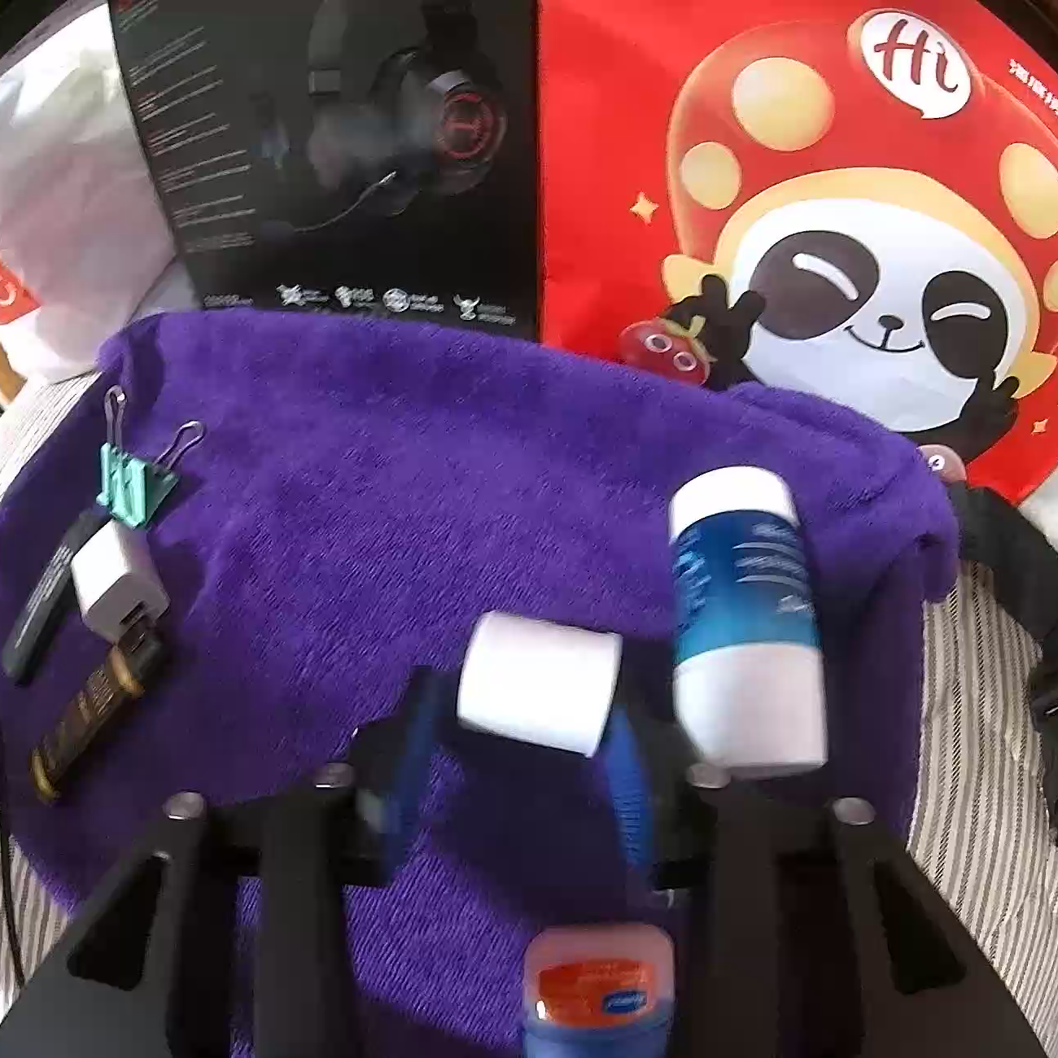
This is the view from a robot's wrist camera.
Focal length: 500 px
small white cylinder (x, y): x=539, y=692
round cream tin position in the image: not in the image
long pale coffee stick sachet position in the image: can't see any long pale coffee stick sachet
